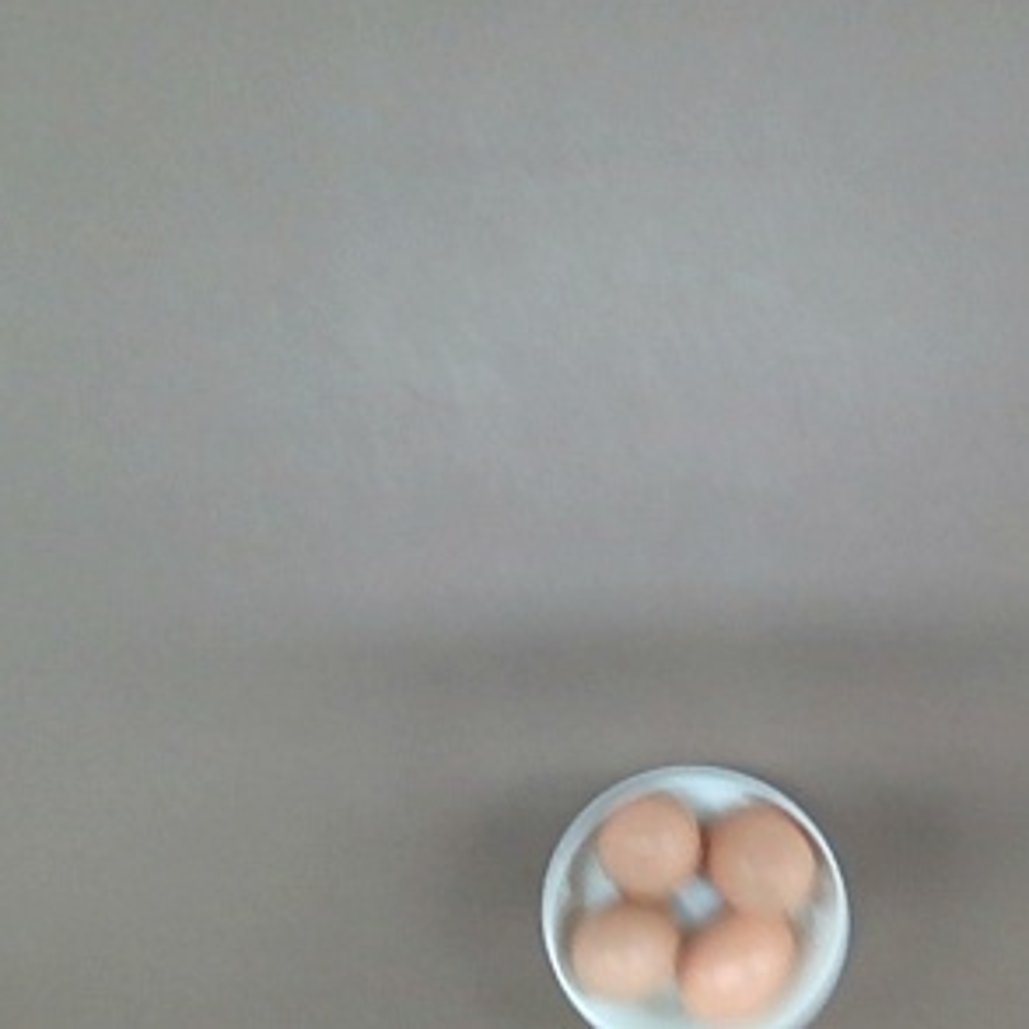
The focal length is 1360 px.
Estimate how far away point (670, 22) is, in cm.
54.0
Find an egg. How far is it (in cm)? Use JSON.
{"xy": [733, 971], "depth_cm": 53.5}
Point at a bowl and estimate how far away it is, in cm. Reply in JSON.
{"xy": [656, 1027], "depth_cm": 54.9}
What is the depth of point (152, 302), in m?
0.550
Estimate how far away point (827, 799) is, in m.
0.581
